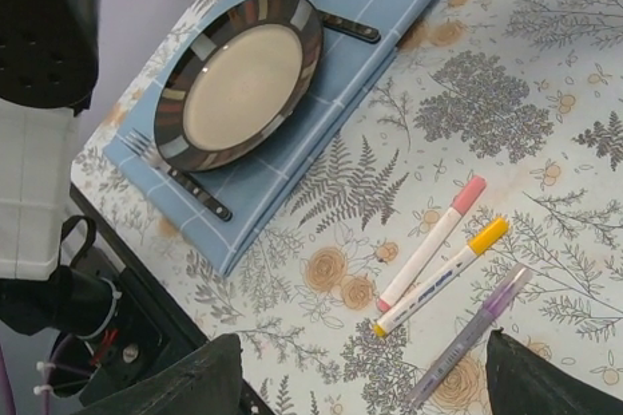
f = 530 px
If you read the photo like a line of English text, does the pale white plastic marker pen at [473, 188] come after or before the middle? after
Which side of the frame, left or right, is free of the purple pen at [519, 277]? left
To centre the pale white plastic marker pen at [473, 188] by trimming the frame, which side should I trim, right or left? left
Suppose a sheet of paper hides the photo's left half. Would most of the purple pen at [519, 277] be hidden? no
